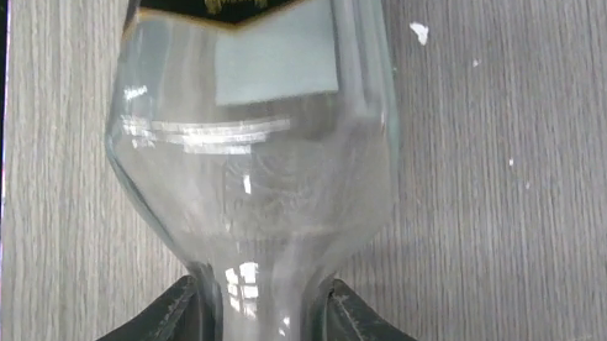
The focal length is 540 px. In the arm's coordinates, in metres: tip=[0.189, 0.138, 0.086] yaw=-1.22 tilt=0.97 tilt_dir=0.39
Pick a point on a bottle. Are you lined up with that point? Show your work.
Bottle: pixel (251, 131)
Going straight down, the gripper lands at: (257, 290)
Gap right in the picture ≈ 0.002 m
Gap up in the picture ≈ 0.034 m
Picture right, in the arm's axes = (cos(yaw), sin(yaw)) = (cos(-1.22), sin(-1.22)) = (0.344, -0.939)
Picture up, in the arm's axes = (-sin(yaw), cos(yaw)) = (0.939, 0.344)
Move = gap right × picture right + gap up × picture up = 0.002 × (0.344, -0.939) + 0.034 × (0.939, 0.344) = (0.033, 0.010) m
New position = tip + move = (0.189, 0.138) + (0.033, 0.010) = (0.222, 0.148) m
Distance to move = √(0.033² + 0.010²) = 0.034 m
Lined up (within 0.02 m)? 0.034 ≥ 0.02, so no
